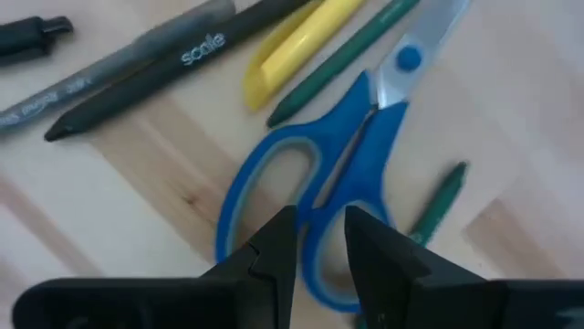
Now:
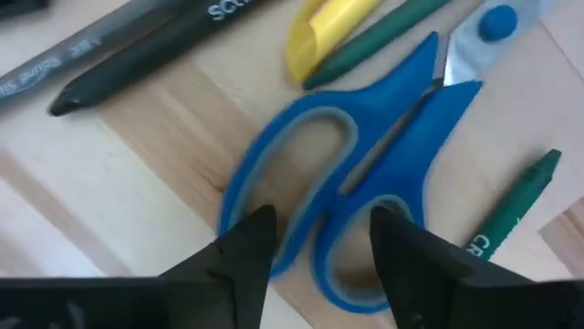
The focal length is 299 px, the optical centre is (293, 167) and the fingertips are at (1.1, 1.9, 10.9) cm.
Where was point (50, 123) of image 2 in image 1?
[44, 149]
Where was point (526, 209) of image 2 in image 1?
[444, 210]
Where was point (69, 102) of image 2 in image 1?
[64, 129]
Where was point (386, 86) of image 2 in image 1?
[336, 114]
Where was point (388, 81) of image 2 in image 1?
[337, 111]
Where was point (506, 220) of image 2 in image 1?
[432, 220]
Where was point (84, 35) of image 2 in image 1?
[79, 76]
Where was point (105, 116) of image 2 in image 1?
[93, 142]
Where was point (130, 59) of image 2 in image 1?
[117, 95]
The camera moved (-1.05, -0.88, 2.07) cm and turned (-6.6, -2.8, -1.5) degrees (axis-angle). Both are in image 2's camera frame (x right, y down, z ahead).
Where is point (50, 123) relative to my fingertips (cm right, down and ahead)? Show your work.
In image 1: (44, 149)
Lens distortion: small
Corrected for the turn = (44, 149) rotated by (6.6, 2.8, 1.5) degrees = (65, 109)
Disparity in x = 65 - 50 = 15 px
Pixels from centre = 65 - 293 = -228 px
Depth = (focal length · move right - pixels from centre · move ahead) / disparity = (299 · (-1.05) - (-228) · 2.07) / 15 = (-313.95 - (-471.96)) / 15 = 158.01 / 15 = 10.5 cm
Right of the camera ≈ -8.7 cm
Down from the camera ≈ -1.6 cm
Offset = (right, down, depth) - fingertips = (-8.7, -1.6, 10.5) - (1.1, 1.9, 10.9) = (-9.8, -3.5, -0.4) cm
If I closed now, would that point be between the fingertips? no
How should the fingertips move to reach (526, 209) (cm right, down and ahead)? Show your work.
In image 1: (444, 210)
Lens distortion: small
Corrected for the turn = (444, 210) rotated by (6.6, 2.8, 1.5) degrees = (460, 180)
Disparity in x = 460 - 526 = -66 px
Pixels from centre = 460 - 293 = 167 px
Depth = (focal length · move right - pixels from centre · move ahead) / disparity = (299 · (-1.05) - 167 · 2.07) / (-66) = (-313.95 - 345.69) / (-66) = -659.64 / (-66) = 10.0 cm
Right of the camera = (x - centre x) · depth / focal length = (526 - 293) · 10.0 / 299 = 7.8 cm
Down from the camera = (y - centre y) · depth / focal length = (209 - 167) · 10.0 / 299 = 1.4 cm
Offset = (right, down, depth) - fingertips = (7.8, 1.4, 10.0) - (1.1, 1.9, 10.9) = (6.7, -0.5, -0.9) cm
If I closed now, would that point be between the fingertips? no
